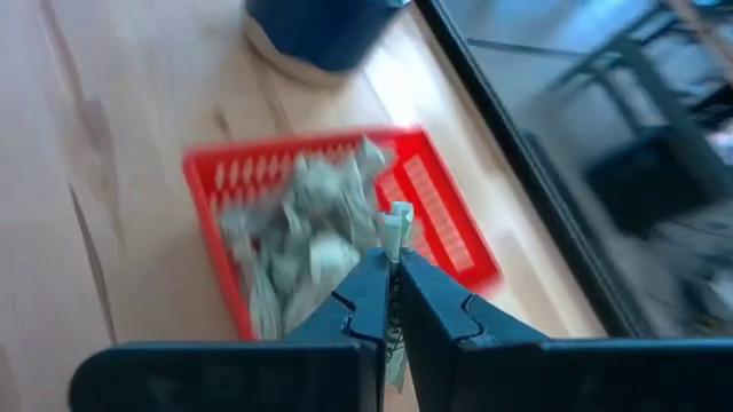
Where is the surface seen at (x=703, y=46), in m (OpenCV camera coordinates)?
(2.088, -0.972, 2.278)

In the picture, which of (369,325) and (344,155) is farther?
(344,155)

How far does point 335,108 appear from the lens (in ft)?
0.961

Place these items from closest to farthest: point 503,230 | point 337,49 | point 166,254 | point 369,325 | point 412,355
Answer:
point 369,325
point 412,355
point 166,254
point 337,49
point 503,230

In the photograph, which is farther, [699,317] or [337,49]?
[699,317]

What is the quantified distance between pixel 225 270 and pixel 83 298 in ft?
0.242

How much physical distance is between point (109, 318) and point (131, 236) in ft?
0.130

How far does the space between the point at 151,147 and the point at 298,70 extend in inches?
4.55

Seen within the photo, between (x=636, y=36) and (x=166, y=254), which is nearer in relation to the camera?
(x=166, y=254)

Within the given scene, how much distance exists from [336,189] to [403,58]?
232 mm

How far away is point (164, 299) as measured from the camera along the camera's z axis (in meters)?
0.178

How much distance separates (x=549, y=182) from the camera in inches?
14.92

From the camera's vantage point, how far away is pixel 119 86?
212mm

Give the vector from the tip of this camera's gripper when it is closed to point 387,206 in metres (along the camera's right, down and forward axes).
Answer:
(0.006, -0.017, 0.157)

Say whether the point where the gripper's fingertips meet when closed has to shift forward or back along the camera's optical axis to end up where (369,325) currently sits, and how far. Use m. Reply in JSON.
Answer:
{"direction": "back", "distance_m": 0.046}

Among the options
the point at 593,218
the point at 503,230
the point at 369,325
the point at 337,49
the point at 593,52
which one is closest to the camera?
the point at 369,325

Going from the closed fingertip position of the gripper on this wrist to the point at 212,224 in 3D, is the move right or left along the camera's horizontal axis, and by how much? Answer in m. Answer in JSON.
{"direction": "left", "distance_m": 0.071}

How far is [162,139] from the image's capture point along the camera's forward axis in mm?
211

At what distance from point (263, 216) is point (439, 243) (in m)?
0.114

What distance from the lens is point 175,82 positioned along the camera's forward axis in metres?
0.231

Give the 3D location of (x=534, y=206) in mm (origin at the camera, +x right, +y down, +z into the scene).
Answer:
(171, 2, 375)

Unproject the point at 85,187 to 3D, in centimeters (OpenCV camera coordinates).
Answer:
(-13.7, -0.8, 18.1)

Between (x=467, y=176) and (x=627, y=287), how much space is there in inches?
86.91

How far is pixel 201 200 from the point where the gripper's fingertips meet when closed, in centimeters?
8.8

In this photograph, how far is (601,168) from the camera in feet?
7.790

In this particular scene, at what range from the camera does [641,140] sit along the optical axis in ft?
7.268

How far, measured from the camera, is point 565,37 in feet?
10.515
